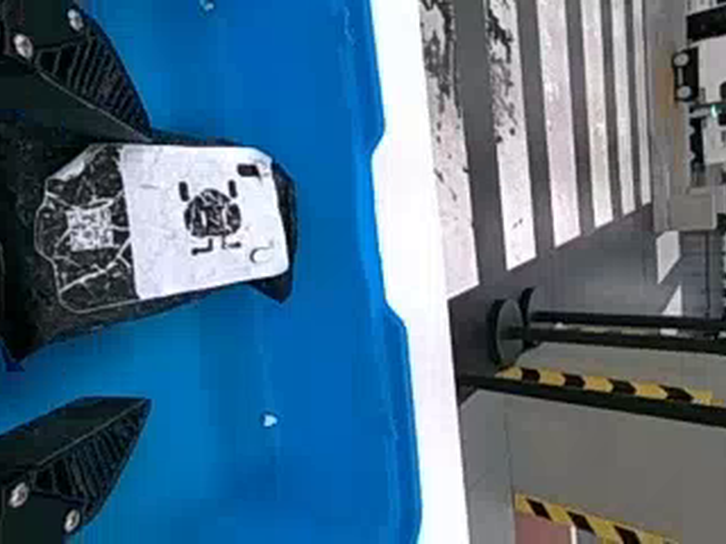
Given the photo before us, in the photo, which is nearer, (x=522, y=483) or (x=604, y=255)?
(x=522, y=483)

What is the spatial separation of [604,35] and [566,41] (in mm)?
1071

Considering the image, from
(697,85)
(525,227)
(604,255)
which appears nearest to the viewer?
(525,227)

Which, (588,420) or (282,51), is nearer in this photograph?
(282,51)

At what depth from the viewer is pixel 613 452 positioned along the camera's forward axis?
216.2 centimetres

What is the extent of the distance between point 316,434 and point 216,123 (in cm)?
16.4

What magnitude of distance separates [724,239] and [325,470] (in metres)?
12.13

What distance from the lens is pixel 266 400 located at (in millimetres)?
256

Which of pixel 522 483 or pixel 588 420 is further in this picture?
pixel 522 483

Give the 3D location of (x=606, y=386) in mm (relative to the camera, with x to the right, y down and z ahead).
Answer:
(1019, 483, 2141)

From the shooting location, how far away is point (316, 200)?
0.23 meters

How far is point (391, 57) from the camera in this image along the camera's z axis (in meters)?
0.36

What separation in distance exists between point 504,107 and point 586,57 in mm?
1619

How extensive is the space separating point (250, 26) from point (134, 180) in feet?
0.36

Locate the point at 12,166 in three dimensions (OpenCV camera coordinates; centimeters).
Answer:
(-10.7, -3.2, 14.0)

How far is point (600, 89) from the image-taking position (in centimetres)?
389.7

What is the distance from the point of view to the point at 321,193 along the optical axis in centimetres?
22.6

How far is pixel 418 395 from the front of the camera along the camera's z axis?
1.281ft

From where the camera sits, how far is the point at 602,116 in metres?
3.94

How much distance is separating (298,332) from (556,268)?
309.6 cm

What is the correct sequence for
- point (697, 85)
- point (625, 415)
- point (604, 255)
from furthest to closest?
point (697, 85) > point (604, 255) > point (625, 415)

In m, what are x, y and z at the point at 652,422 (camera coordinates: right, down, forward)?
(1.157, 0.608, 2.058)

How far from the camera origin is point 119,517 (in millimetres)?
198
